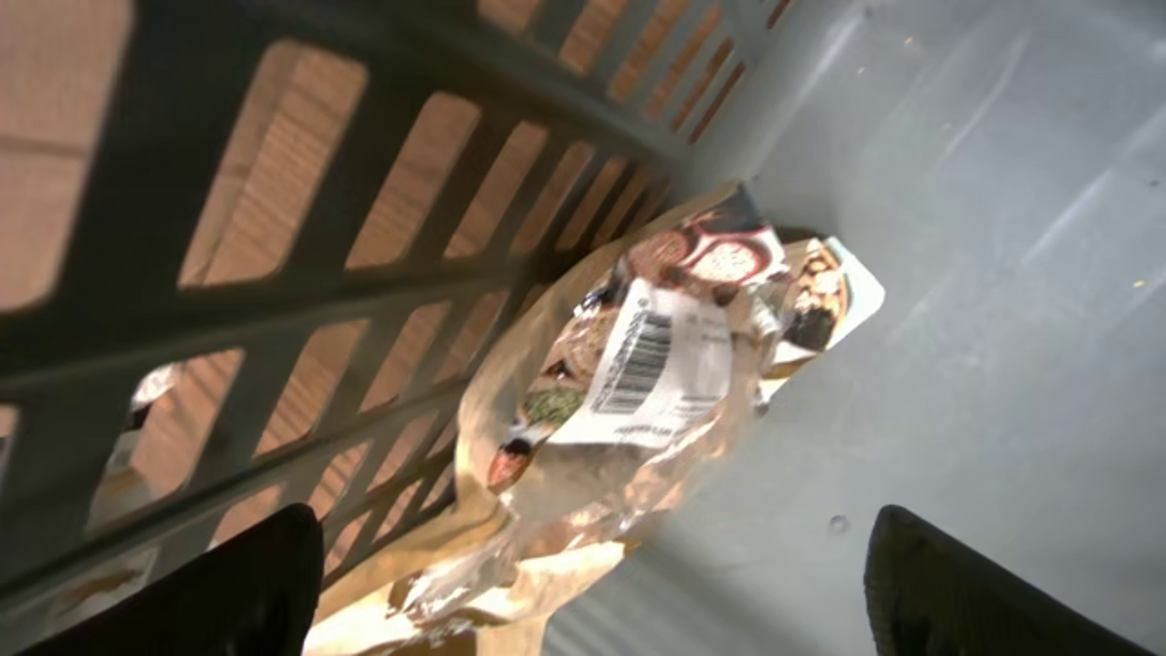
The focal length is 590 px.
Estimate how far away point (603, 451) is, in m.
0.146
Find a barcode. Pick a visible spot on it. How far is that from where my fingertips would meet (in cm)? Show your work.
Where the fingertips would meet: at (578, 539), depth ≈ 9.5 cm
Barcode: at (645, 361), depth ≈ 12.6 cm
Forward = object depth - fingertip depth = 12.6 - 9.5 = 3.1 cm
Right of the fingertips ≈ 1.4 cm
Down from the fingertips ≈ -2.7 cm
Distance = sqrt(forward^2 + right^2 + down^2) = sqrt(3.1^2 + 1.4^2 + (-2.7)^2) = 4.3 cm
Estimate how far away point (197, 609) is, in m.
0.065
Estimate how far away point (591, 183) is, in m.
0.134
